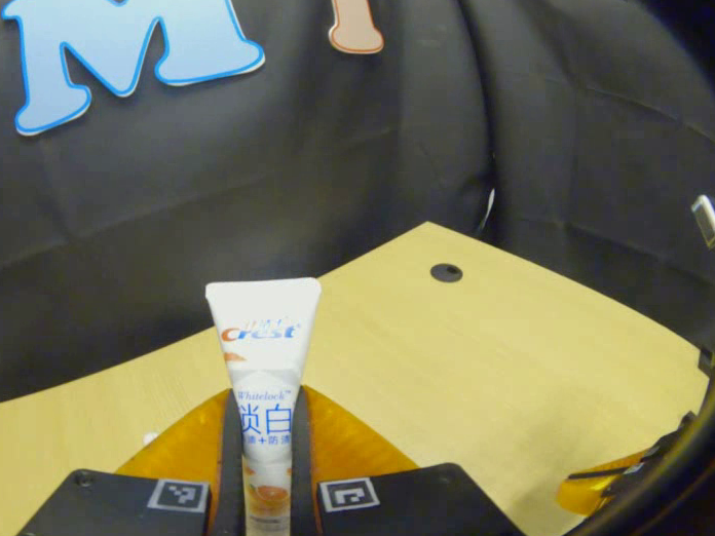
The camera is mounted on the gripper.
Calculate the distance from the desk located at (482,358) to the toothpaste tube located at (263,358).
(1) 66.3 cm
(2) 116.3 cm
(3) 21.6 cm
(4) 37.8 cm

4

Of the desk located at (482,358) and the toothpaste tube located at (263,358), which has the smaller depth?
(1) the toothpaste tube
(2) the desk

1

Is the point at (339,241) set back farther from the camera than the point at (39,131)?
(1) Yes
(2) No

1

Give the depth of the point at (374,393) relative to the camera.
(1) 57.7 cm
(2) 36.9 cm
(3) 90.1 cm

2

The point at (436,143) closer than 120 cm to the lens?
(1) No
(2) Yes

2

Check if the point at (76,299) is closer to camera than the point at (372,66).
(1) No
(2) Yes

2

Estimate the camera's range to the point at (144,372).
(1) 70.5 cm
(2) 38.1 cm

2

